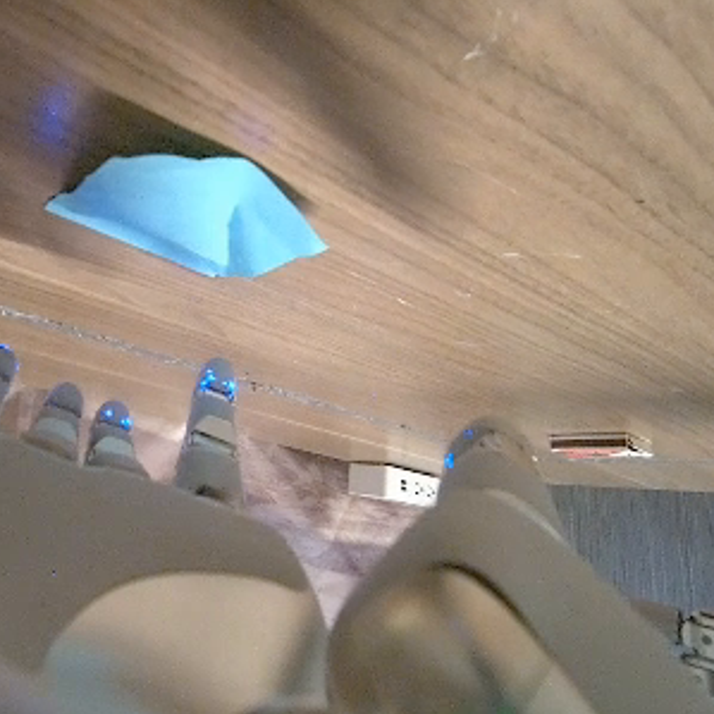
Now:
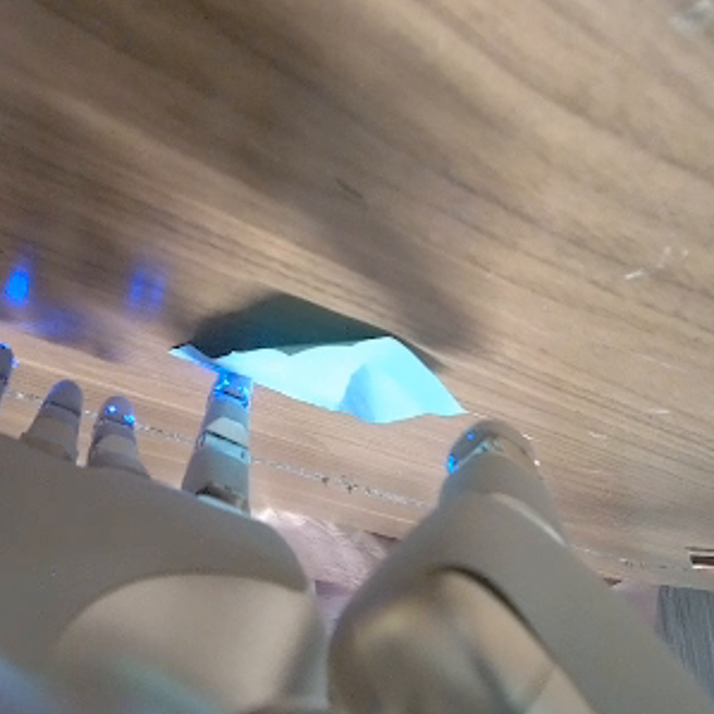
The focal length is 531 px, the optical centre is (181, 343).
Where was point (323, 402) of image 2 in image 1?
[211, 268]
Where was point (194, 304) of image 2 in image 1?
[53, 121]
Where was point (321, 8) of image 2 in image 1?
out of view
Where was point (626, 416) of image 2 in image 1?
[484, 264]
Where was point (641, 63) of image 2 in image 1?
out of view
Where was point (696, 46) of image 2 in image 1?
out of view
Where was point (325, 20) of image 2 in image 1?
out of view
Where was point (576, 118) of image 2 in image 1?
out of view
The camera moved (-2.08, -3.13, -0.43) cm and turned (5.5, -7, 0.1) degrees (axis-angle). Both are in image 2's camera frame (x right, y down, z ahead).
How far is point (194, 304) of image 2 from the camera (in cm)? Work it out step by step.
Match in image 1: (53, 121)
Lens distortion: small, but non-square pixels can throw off triangulation
Depth by eye ≈ 15.9 cm
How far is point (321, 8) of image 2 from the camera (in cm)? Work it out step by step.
Match in image 1: out of view, so can't triangulate
Depth by eye ≈ 7.0 cm
